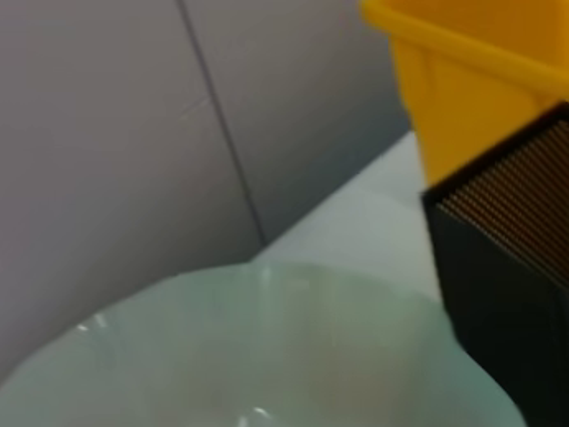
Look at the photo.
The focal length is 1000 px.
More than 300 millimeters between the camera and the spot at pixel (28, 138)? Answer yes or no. yes
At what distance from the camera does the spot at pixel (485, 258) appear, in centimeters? 33.4
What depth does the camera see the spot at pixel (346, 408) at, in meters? 0.407
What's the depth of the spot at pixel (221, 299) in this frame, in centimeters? 42.2
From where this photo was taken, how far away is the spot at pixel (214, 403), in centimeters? 42.6
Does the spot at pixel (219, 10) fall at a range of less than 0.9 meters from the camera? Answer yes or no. yes
